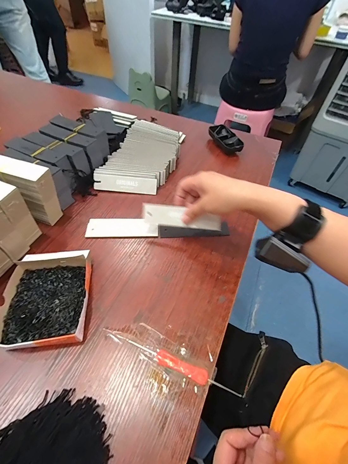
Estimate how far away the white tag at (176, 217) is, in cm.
37.7
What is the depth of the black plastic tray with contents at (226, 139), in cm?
59.3
